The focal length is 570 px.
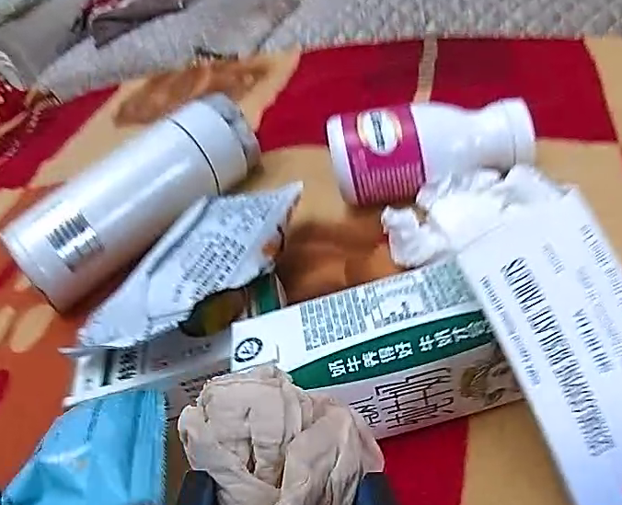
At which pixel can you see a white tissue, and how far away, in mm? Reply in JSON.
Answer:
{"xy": [464, 210], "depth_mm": 162}

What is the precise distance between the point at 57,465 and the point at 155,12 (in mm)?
1411

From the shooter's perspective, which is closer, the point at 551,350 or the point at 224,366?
the point at 551,350

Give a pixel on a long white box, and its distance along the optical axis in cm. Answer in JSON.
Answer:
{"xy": [593, 375], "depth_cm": 14.4}

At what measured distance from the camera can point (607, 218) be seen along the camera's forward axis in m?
0.257

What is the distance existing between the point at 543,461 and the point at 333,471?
0.103 meters

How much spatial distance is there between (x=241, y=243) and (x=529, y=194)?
0.134 m

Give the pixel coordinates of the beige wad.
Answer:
(280, 504)

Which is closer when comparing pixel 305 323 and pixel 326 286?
pixel 305 323

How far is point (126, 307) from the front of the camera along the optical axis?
22.1cm

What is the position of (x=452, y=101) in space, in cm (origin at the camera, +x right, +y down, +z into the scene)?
(10.0, -10.9, 38.6)

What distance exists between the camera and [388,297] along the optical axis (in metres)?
0.188

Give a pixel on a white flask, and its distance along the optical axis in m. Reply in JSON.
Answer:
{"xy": [132, 200], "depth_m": 0.321}

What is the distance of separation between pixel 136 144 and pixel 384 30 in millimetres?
783

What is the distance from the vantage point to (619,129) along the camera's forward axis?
0.311 metres

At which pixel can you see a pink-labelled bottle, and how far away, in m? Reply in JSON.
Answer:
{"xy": [418, 150], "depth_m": 0.283}

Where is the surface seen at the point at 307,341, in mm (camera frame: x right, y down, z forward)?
(-1, 29, 183)

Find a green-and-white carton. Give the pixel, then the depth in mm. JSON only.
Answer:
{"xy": [381, 348], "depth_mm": 174}

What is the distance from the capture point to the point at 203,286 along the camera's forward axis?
0.711ft

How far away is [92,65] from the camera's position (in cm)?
130.1

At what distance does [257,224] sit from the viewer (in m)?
0.264

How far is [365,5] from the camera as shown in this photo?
3.346 feet

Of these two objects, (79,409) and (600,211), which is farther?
(600,211)
